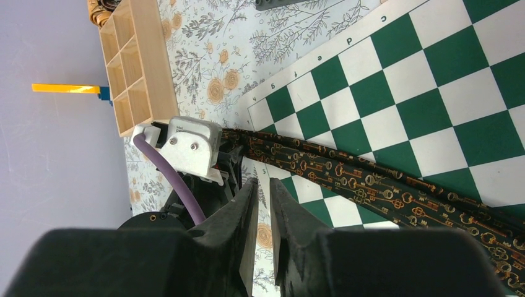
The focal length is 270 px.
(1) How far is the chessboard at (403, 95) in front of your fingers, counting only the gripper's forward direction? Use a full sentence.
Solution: Looking down the gripper's axis, the fingertips are behind the chessboard at (403, 95) by 122 millimeters.
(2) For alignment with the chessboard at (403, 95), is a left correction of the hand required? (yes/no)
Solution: No.
